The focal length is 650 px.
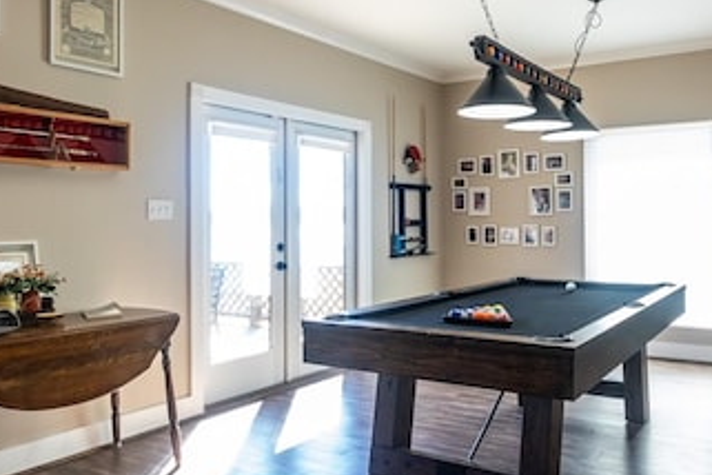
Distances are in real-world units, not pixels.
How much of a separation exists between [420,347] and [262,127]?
2732mm

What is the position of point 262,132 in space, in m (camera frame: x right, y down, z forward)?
(-0.61, -0.73, 4.66)

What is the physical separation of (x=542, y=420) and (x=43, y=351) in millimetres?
2020

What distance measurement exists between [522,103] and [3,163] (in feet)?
7.91

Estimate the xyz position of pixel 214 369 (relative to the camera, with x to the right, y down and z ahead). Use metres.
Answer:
(-0.86, 0.83, 4.40)

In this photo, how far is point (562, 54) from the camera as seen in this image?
535 cm

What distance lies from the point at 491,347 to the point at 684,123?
371 centimetres

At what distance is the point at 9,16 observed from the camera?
3.43 meters

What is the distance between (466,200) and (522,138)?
0.81 metres

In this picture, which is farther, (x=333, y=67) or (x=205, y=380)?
(x=333, y=67)

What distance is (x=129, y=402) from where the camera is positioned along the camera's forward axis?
392cm

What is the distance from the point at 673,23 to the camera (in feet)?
14.3

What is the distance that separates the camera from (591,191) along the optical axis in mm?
5387

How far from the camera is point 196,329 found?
421cm

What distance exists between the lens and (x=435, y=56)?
5.65m

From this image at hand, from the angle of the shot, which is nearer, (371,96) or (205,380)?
(205,380)

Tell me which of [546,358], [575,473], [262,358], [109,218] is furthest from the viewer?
[262,358]

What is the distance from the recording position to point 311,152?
5.07 metres

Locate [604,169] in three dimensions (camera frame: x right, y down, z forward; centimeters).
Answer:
(216, -59, 532)

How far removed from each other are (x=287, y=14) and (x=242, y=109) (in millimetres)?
780

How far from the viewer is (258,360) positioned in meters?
4.70

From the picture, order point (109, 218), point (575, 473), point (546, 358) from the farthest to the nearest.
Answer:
point (109, 218) → point (575, 473) → point (546, 358)

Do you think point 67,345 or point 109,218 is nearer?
point 67,345
